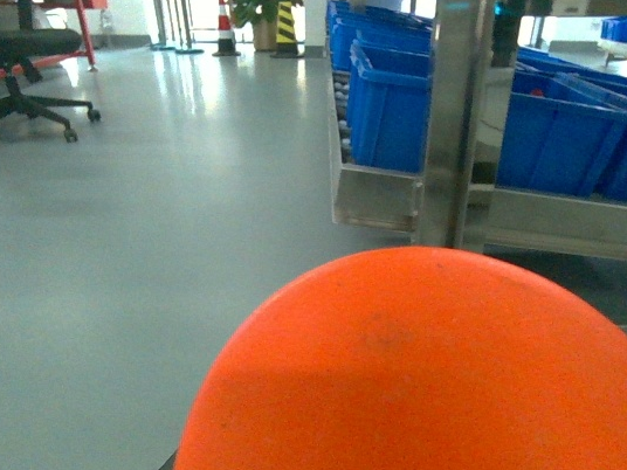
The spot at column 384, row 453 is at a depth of 6.3 cm.
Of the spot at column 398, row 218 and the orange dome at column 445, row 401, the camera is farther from the spot at column 398, row 218.
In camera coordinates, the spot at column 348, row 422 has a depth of 6.6 cm.
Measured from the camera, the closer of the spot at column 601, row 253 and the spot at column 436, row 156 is the spot at column 436, row 156.
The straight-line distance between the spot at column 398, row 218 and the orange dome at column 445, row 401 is 78.0 cm.
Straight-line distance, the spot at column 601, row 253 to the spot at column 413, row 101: 46.5 cm.
